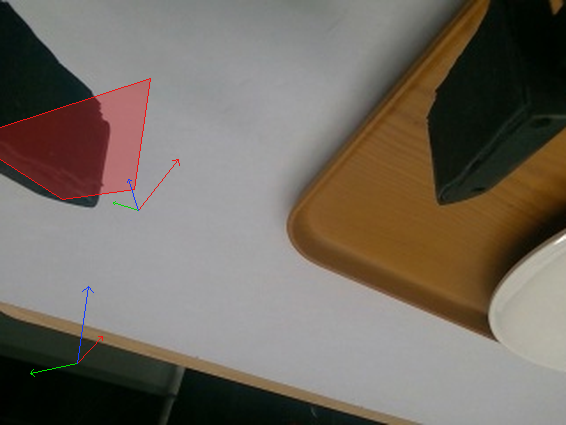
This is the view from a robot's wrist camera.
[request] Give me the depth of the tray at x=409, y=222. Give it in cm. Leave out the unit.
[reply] 20
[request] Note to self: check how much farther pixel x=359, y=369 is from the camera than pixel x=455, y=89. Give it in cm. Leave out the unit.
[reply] 28
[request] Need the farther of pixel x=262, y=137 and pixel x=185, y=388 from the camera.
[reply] pixel x=185, y=388
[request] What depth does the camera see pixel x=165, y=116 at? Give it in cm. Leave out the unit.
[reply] 18
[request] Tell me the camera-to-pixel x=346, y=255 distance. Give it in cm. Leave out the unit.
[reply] 22
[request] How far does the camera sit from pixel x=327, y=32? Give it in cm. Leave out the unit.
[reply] 14
